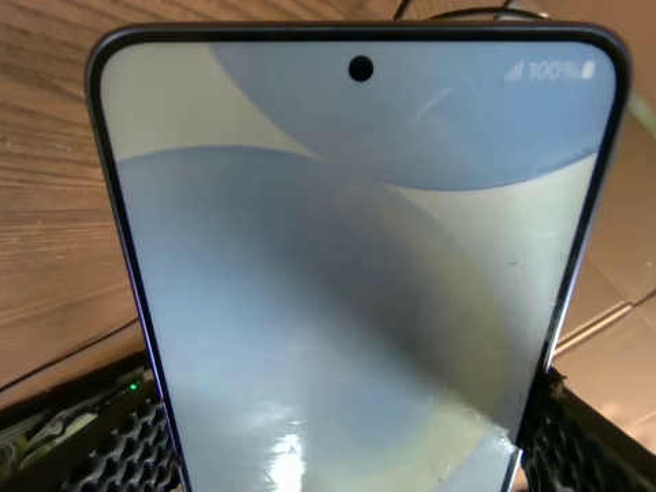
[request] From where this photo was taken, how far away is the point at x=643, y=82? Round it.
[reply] Looks like 72 centimeters.
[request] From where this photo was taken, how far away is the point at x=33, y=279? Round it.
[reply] Looks like 26 centimeters.
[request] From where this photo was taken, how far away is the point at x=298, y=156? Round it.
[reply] Looks like 7 centimeters.
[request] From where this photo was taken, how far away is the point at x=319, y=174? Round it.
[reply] Looks like 7 centimeters.
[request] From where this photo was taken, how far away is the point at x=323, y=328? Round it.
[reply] Looks like 8 centimeters.
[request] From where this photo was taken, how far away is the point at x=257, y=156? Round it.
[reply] Looks like 7 centimeters.
